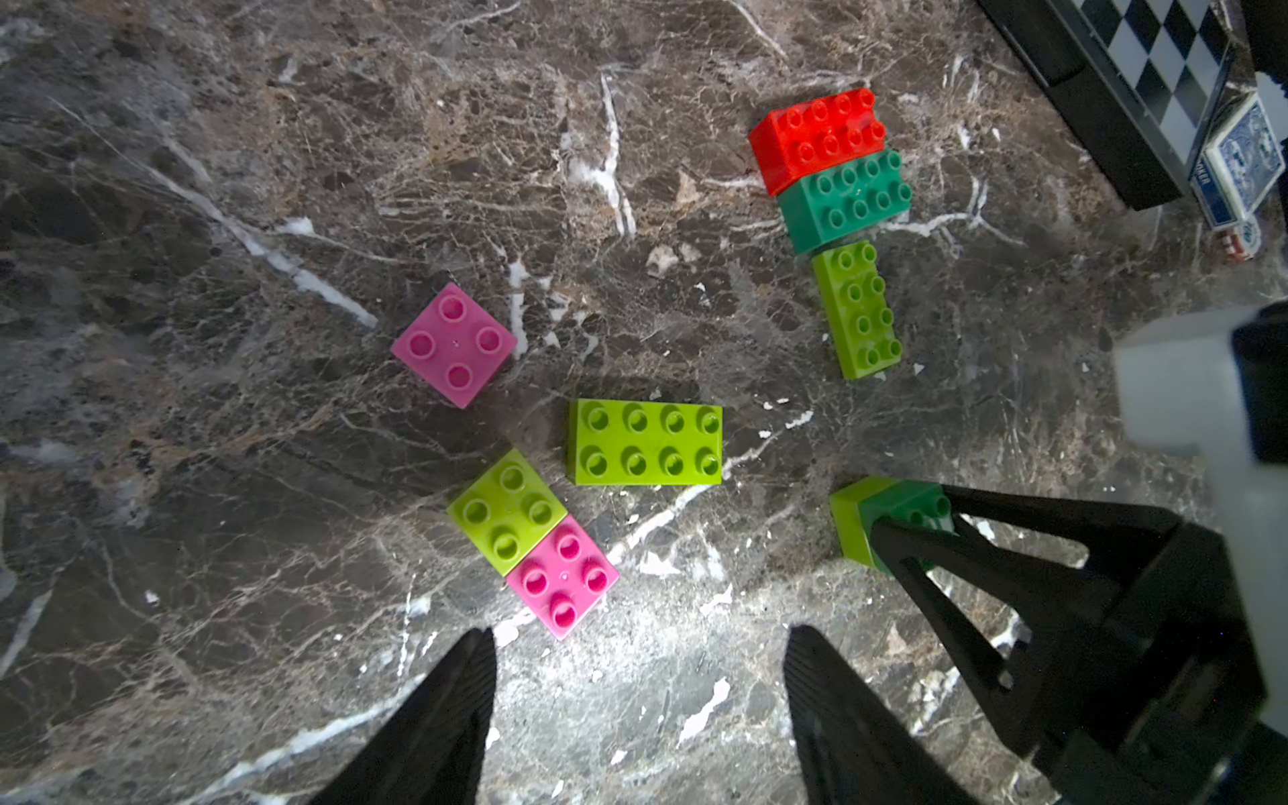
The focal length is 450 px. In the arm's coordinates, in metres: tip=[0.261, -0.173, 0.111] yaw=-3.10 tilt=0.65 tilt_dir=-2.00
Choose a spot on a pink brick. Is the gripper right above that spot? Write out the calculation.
Pink brick: pixel (453, 345)
Where the gripper would land: (566, 559)
Error right in the picture ≈ -0.041 m
Error up in the picture ≈ 0.073 m
Picture right, in the arm's axes = (cos(yaw), sin(yaw)) = (cos(-3.10), sin(-3.10)) = (-0.999, -0.042)
Picture up, in the arm's axes = (-sin(yaw), cos(yaw)) = (0.042, -0.999)
Move = error right · picture right + error up · picture up = -0.041 · (-0.999, -0.042) + 0.073 · (0.042, -0.999) = (0.044, -0.071) m
Target = tip + move = (0.261, -0.173) + (0.044, -0.071) = (0.305, -0.244) m
Distance to move = √(0.044² + (-0.071)²) = 0.084 m
Lined up (within 0.02 m)? 0.084 ≥ 0.02, so no
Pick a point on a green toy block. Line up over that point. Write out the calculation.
Green toy block: pixel (632, 443)
Where the gripper would land: (566, 559)
Error right in the picture ≈ 0.027 m
Error up in the picture ≈ 0.040 m
Picture right, in the arm's axes = (cos(yaw), sin(yaw)) = (cos(-3.10), sin(-3.10)) = (-0.999, -0.042)
Picture up, in the arm's axes = (-sin(yaw), cos(yaw)) = (0.042, -0.999)
Move = error right · picture right + error up · picture up = 0.027 · (-0.999, -0.042) + 0.040 · (0.042, -0.999) = (-0.025, -0.041) m
Target = tip + move = (0.261, -0.173) + (-0.025, -0.041) = (0.236, -0.214) m
Distance to move = √((-0.025)² + (-0.041)²) = 0.048 m
Lined up to begin with (within 0.02 m)? 0.048 ≥ 0.02, so no
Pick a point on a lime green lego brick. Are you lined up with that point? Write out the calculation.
Lime green lego brick: pixel (852, 286)
Where the gripper would land: (566, 559)
Error right in the picture ≈ 0.147 m
Error up in the picture ≈ 0.114 m
Picture right, in the arm's axes = (cos(yaw), sin(yaw)) = (cos(-3.10), sin(-3.10)) = (-0.999, -0.042)
Picture up, in the arm's axes = (-sin(yaw), cos(yaw)) = (0.042, -0.999)
Move = error right · picture right + error up · picture up = 0.147 · (-0.999, -0.042) + 0.114 · (0.042, -0.999) = (-0.142, -0.120) m
Target = tip + move = (0.261, -0.173) + (-0.142, -0.120) = (0.119, -0.293) m
Distance to move = √((-0.142)² + (-0.120)²) = 0.186 m
Lined up (within 0.02 m)? 0.186 ≥ 0.02, so no
